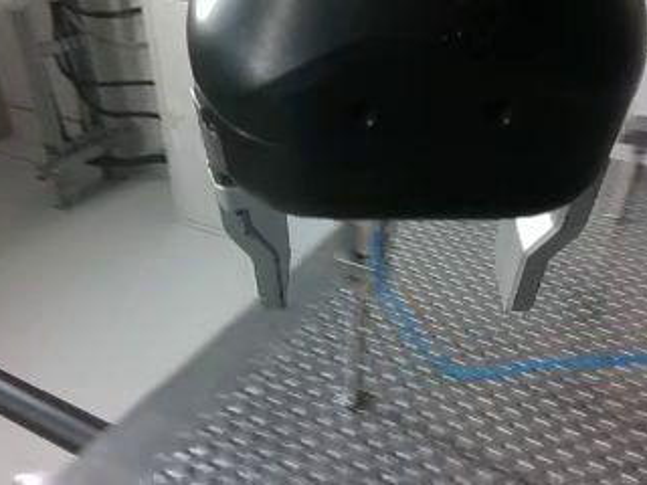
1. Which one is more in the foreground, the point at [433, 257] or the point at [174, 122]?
point at [433, 257]
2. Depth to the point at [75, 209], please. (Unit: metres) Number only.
2.12
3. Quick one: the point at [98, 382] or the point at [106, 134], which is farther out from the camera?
point at [106, 134]
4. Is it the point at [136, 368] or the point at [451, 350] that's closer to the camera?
point at [451, 350]
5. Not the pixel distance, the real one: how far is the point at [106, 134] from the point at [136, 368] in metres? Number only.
1.02
